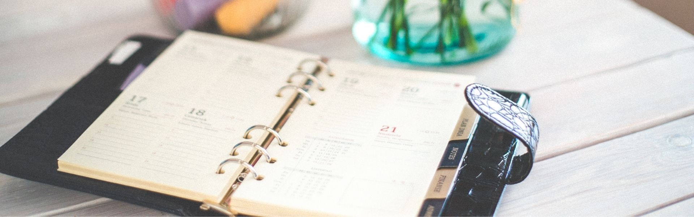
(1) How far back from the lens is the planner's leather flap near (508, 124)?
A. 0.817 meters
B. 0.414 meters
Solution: B
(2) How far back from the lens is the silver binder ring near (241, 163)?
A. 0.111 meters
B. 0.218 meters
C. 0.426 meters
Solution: C
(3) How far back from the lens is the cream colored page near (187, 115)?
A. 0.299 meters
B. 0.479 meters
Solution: B
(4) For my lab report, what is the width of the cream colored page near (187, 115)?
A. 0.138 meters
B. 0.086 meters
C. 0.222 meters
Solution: B
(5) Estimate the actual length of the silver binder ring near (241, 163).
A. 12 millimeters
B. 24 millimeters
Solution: B
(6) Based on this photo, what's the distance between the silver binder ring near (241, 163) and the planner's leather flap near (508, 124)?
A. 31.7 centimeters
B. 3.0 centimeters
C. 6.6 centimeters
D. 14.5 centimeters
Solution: D
